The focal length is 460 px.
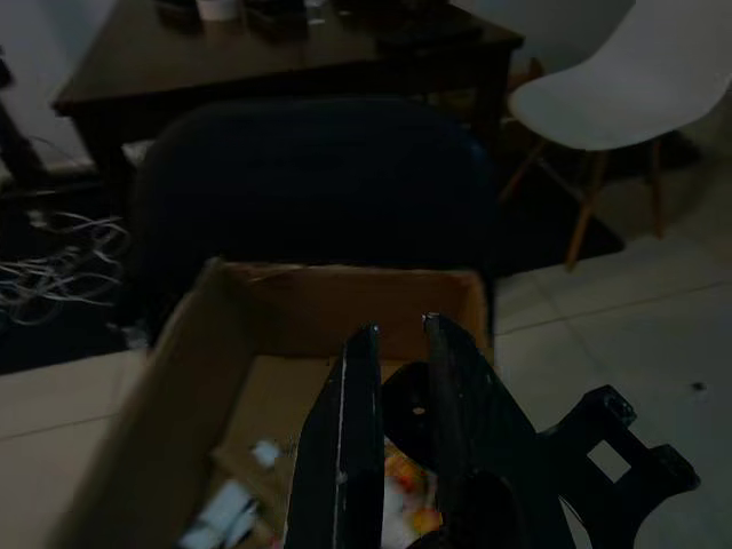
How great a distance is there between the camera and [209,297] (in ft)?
1.744

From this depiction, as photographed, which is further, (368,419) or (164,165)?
(164,165)

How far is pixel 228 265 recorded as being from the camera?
20.64 inches

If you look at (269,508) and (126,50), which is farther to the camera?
(126,50)

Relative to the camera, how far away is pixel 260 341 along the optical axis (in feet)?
1.939

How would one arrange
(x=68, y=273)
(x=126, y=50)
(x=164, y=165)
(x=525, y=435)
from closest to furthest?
(x=525, y=435)
(x=164, y=165)
(x=126, y=50)
(x=68, y=273)

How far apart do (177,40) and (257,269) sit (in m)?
0.570

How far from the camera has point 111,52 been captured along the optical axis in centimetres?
82.3

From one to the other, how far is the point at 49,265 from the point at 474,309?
1.486m

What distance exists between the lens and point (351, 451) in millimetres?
68

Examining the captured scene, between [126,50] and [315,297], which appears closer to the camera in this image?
[315,297]

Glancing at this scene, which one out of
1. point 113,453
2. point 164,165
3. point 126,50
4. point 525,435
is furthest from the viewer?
point 126,50

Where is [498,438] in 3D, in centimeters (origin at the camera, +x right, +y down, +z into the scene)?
(2.0, 2.6, 7.0)

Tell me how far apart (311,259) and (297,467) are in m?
0.455

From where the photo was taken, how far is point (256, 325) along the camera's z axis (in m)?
0.571

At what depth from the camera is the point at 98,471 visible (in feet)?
1.179

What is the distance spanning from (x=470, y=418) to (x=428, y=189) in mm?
427

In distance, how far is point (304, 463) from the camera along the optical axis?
7.2 centimetres

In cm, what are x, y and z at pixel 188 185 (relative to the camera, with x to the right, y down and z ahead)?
(-19.5, -8.9, 51.1)

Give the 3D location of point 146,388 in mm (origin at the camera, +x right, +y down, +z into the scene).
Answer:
(-198, 110, 421)

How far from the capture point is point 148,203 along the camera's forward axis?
0.517 m

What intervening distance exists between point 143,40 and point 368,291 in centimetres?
69.8

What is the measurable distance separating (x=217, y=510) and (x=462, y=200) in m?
0.403
